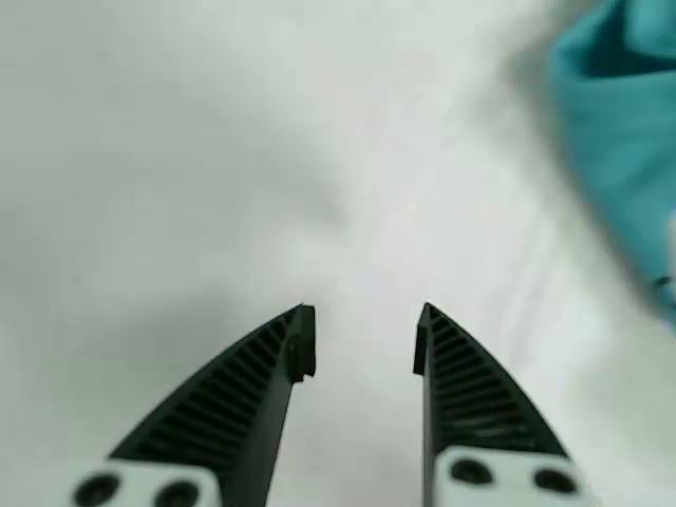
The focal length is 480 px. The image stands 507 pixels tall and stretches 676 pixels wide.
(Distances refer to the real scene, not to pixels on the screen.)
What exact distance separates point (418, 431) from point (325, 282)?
65 millimetres

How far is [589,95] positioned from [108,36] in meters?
0.14

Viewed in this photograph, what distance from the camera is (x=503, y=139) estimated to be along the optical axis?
0.14m

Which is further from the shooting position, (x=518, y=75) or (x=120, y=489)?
(x=518, y=75)

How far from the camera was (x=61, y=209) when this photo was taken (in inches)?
6.38

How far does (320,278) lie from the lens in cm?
16.1

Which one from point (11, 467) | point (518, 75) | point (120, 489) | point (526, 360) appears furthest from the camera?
point (11, 467)

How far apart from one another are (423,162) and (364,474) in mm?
117

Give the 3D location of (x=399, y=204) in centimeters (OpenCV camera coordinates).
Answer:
(2.0, -1.6, 15.1)

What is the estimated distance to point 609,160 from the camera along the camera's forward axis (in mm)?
141

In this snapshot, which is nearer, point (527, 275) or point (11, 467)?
point (527, 275)

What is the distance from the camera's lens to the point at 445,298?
158 mm

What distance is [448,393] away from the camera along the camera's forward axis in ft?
0.31

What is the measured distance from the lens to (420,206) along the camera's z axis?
151 millimetres

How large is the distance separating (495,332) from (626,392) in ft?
0.16

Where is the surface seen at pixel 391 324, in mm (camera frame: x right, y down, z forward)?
(18, 24, 163)

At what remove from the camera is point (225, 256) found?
161mm
